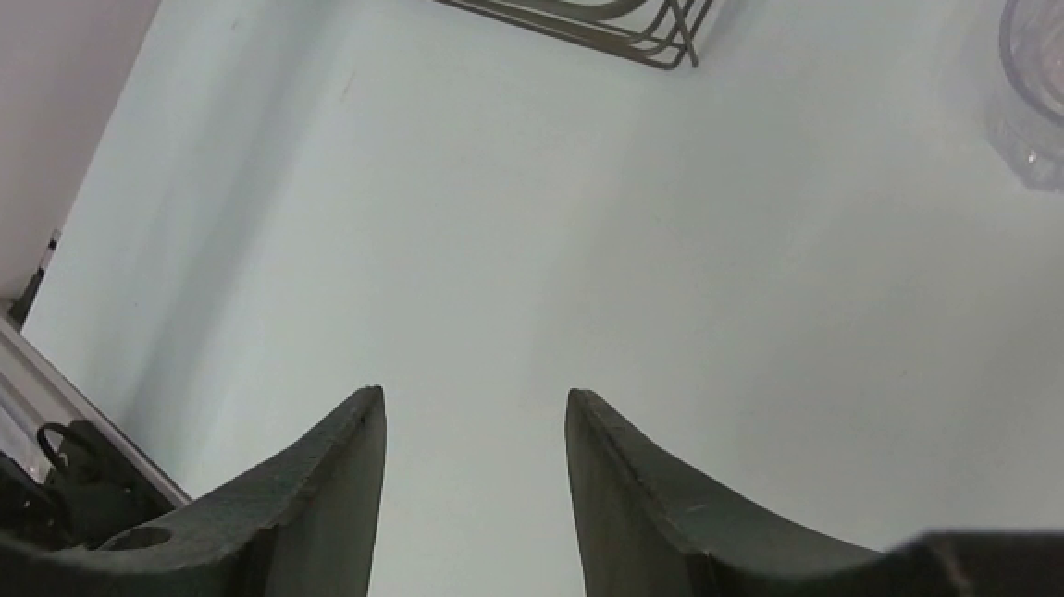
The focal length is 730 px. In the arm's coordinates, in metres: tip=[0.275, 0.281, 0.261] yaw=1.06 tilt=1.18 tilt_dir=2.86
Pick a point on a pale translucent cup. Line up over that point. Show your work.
Pale translucent cup: pixel (1037, 58)
Spot straight below the gripper: (715, 450)
Error right in the picture ≈ 0.150 m
Error up in the picture ≈ 0.161 m
Picture right, in the arm's axes = (cos(yaw), sin(yaw)) = (cos(1.06), sin(1.06)) = (0.489, 0.872)
Picture up, in the arm's axes = (-sin(yaw), cos(yaw)) = (-0.872, 0.489)
Move = error right · picture right + error up · picture up = 0.150 · (0.489, 0.872) + 0.161 · (-0.872, 0.489) = (-0.067, 0.210) m
Target = tip + move = (0.275, 0.281) + (-0.067, 0.210) = (0.208, 0.491) m
Length of the move = √((-0.067)² + 0.210²) = 0.220 m
Lined up already (within 0.02 m)? 0.220 ≥ 0.02, so no
